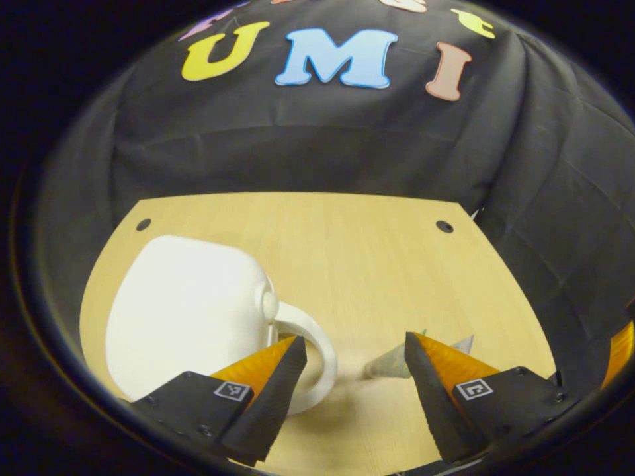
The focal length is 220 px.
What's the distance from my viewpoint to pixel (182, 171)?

Looks like 737 mm.

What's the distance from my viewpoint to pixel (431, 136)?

Looks like 599 mm.

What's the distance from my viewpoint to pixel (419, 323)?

Looks like 340 mm.

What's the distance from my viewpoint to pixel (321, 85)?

Looks like 506 mm.

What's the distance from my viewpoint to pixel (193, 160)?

Looks like 704 mm.

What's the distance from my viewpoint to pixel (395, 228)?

Looks like 527 mm.

